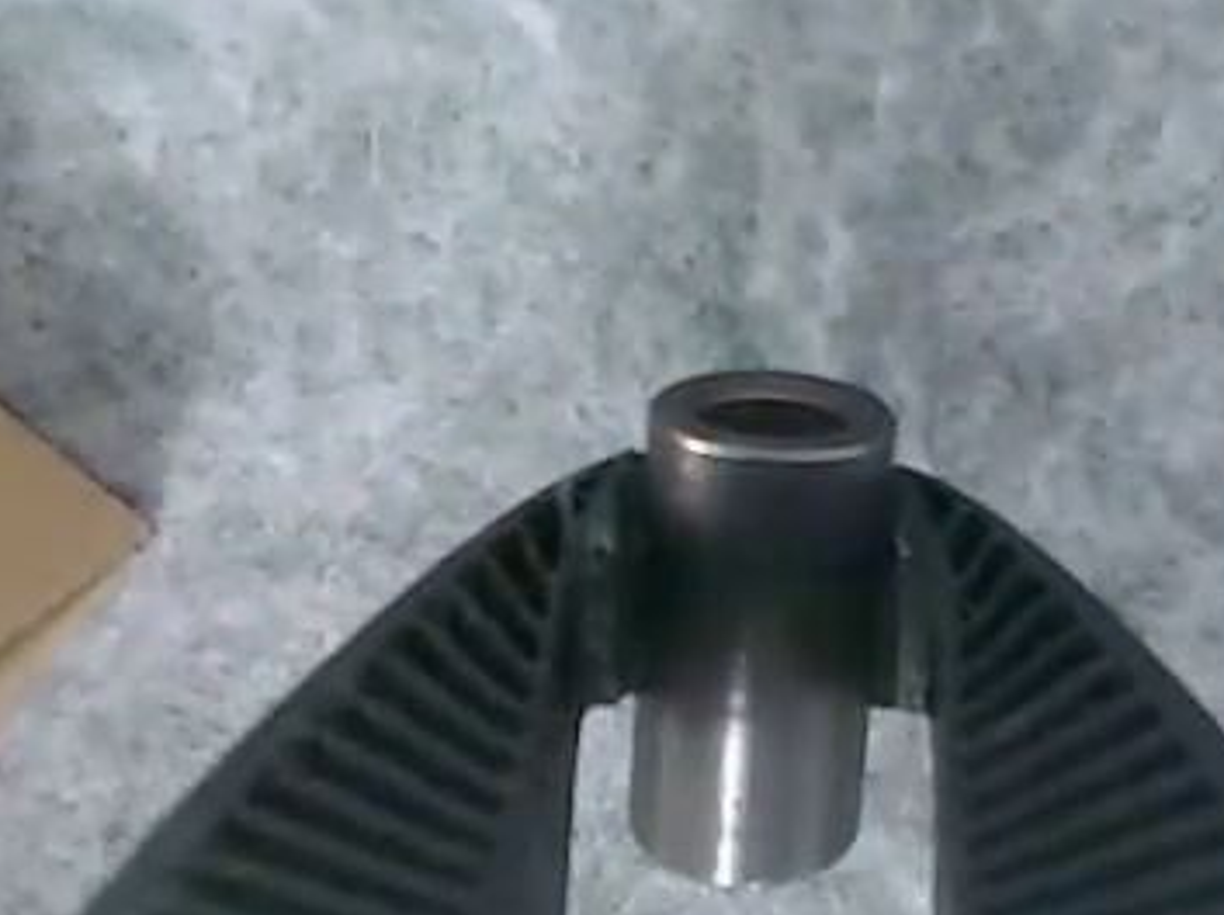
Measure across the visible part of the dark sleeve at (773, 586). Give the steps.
Actual size ≈ 3.9 cm
Edge pixels: (740, 881), (798, 375)
Size in the image = √((798 - 740)² + (881 - 375)²) = 509 px
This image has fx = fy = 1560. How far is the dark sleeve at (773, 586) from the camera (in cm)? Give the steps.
Depth = focal length · actual size / size in the image = 1560 · 3.9 / 509 = 12.0 cm
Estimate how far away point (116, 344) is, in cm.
14.7
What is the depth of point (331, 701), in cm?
9.8
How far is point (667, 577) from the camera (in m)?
0.117
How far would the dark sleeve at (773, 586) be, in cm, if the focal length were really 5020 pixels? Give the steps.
Depth = focal length · actual size / size in the image = 5020 · 3.9 / 509 = 38.5 cm
